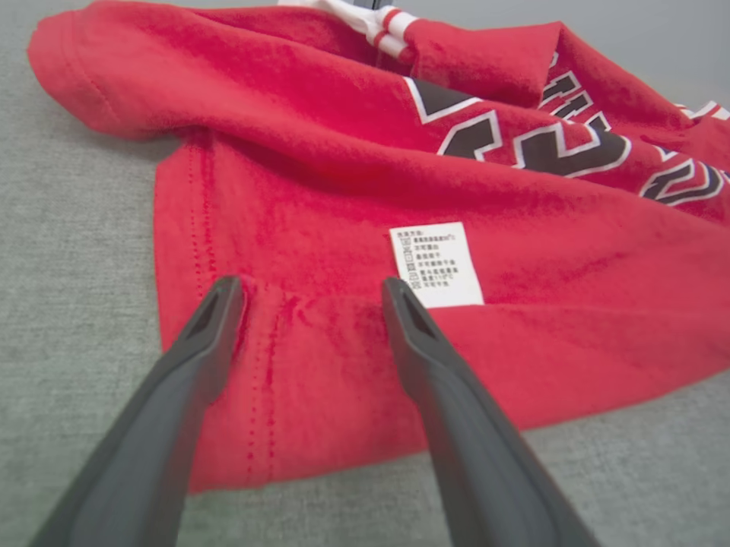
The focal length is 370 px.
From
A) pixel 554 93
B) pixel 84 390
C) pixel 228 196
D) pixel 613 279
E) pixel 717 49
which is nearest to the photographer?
pixel 84 390

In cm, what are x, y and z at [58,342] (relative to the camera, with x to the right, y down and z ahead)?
(-8.4, 1.9, 9.3)

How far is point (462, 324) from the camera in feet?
0.400

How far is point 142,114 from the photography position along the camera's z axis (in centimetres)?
12.1

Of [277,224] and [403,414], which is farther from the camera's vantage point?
[277,224]

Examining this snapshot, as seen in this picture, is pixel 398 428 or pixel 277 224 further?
pixel 277 224

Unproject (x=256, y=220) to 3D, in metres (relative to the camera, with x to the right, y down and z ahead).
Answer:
(-0.037, -0.018, 0.125)

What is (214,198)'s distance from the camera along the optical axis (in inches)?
4.77

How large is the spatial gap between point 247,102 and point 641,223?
16.9 centimetres

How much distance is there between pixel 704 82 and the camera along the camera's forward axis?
34.4cm

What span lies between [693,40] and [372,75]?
879 mm

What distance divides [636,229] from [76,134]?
0.768ft

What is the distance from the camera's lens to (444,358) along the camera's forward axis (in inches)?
3.11

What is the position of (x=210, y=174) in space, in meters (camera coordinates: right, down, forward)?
(-0.055, -0.035, 0.126)

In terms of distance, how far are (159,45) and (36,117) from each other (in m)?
0.062

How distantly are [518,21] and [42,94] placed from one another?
701 mm

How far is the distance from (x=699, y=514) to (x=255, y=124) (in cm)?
18.4

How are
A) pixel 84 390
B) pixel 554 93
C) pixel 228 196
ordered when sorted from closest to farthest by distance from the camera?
pixel 84 390
pixel 228 196
pixel 554 93

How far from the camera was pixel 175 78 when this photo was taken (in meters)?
0.135

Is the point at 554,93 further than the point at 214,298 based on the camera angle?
Yes

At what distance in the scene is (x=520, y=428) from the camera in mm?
115

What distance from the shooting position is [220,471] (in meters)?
0.088

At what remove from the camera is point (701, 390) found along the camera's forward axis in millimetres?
142
